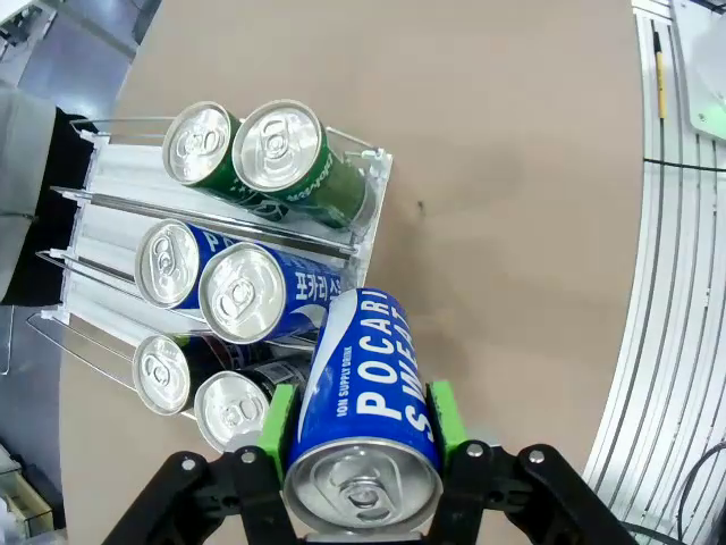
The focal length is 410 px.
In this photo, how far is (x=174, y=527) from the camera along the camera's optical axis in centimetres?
8.3

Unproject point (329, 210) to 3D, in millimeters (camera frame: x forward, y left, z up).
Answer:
(262, 23, 42)

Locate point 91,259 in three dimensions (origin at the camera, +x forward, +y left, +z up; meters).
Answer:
(0.404, 0.322, 0.019)

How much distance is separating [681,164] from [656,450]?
358mm

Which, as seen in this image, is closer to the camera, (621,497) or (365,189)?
(365,189)

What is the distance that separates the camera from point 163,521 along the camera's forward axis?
0.079 m

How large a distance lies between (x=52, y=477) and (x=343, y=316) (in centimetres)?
240.5

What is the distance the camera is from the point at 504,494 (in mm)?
97

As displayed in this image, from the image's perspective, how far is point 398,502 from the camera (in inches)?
4.37

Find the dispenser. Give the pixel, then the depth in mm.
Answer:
(108, 183), 407 mm

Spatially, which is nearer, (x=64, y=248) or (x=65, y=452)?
(x=65, y=452)

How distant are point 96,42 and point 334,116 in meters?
2.393

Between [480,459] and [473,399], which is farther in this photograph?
[473,399]

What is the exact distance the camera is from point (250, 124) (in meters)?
0.211

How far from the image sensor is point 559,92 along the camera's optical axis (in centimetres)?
31.0

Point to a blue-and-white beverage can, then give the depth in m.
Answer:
[361, 397], 0.120 m

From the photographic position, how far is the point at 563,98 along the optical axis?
30.9 cm

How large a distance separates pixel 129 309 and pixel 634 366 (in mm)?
565

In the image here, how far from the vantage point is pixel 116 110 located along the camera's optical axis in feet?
1.399
